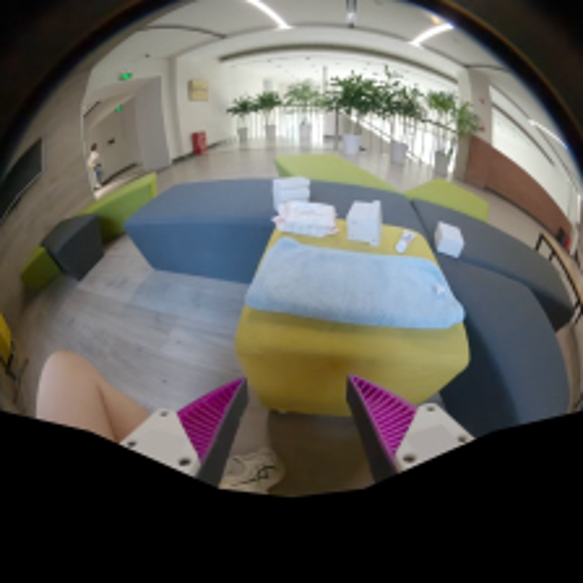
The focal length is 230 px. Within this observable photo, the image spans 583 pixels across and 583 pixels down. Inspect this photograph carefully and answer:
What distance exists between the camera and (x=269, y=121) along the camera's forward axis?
194.80 inches

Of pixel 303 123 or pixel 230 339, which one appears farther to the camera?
pixel 303 123

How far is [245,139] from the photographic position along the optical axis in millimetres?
5248

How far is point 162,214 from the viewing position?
2.686ft

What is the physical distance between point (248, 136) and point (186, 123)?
7.157 feet

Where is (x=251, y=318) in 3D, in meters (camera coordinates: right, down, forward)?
(-0.066, 0.045, 0.363)

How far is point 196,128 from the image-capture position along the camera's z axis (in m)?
4.059

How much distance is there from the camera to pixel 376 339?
0.323m

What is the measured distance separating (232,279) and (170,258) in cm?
34.1

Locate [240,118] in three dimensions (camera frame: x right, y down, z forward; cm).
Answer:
(-147.0, -495.4, 499.5)

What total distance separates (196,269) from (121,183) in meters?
4.847

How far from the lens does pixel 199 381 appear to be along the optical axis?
690mm

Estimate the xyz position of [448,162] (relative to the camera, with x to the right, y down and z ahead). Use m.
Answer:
(3.098, -2.532, 3.092)

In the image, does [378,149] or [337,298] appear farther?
[378,149]

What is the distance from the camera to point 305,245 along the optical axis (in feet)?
1.509

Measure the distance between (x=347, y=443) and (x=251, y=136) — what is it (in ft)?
23.081

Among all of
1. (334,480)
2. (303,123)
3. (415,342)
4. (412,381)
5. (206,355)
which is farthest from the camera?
(303,123)

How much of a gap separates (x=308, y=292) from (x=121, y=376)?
846 mm

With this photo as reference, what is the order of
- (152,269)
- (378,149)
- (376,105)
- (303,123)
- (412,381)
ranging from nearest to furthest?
(412,381)
(152,269)
(376,105)
(378,149)
(303,123)

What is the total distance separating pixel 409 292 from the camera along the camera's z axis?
0.354m

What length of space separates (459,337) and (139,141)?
6042 mm

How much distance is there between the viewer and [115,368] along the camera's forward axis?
0.686 metres

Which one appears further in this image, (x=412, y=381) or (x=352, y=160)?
(x=352, y=160)
